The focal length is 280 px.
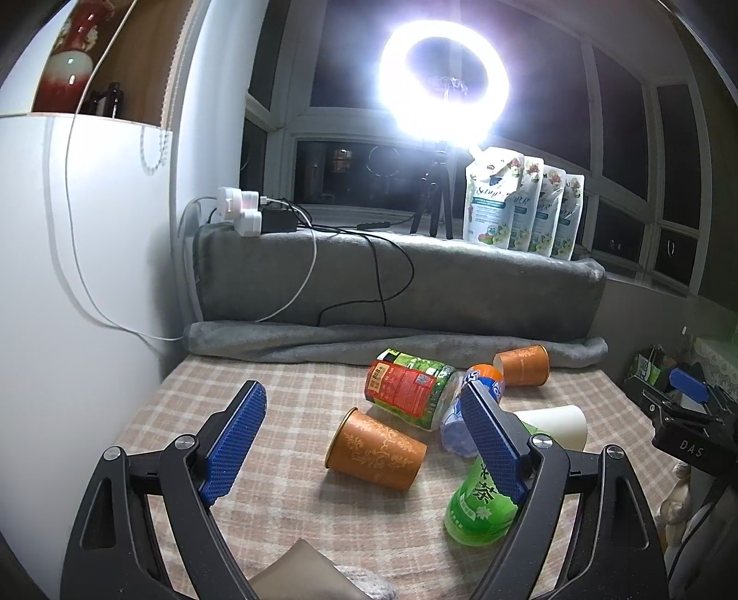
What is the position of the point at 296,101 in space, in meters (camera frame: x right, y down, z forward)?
(-0.278, -0.850, 0.930)

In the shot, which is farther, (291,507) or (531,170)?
(531,170)

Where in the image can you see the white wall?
(55,276)

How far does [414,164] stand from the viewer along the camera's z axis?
1.102m

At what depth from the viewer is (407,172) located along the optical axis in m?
1.120

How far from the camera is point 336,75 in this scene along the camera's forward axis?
2.983ft

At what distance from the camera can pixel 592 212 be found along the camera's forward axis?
1121 mm

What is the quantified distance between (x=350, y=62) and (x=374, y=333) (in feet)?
3.860

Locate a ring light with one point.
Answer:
(445, 78)

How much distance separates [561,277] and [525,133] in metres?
1.034

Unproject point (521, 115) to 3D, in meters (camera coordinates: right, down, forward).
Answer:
(0.762, -0.925, 0.984)

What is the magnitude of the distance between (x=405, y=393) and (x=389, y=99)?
498 millimetres

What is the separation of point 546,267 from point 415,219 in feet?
0.903

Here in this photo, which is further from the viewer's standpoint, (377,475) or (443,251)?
(443,251)

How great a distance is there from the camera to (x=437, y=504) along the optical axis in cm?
22.9

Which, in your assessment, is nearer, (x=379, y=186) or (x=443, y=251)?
(x=443, y=251)

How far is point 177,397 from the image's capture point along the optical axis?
0.329m

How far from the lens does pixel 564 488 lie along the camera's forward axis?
4.8cm

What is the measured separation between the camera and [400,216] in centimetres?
118.1
